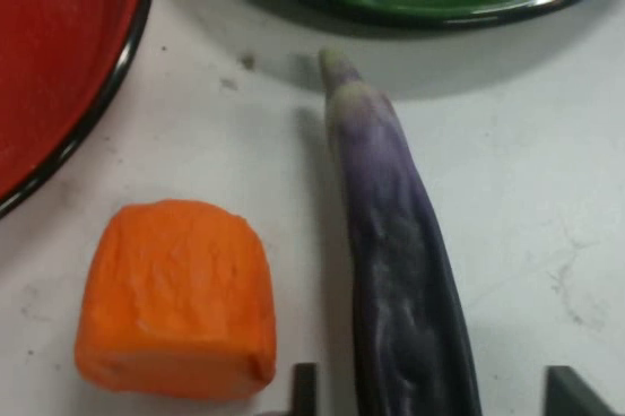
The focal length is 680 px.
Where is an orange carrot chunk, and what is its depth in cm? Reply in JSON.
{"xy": [174, 301], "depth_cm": 19.1}
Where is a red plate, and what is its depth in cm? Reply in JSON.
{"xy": [23, 101], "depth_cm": 26.2}
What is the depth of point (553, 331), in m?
0.234
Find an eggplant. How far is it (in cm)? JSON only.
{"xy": [398, 273], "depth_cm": 21.1}
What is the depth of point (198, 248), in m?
0.198
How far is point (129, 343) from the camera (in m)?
0.189
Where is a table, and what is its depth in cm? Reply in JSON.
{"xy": [589, 191], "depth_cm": 24.8}
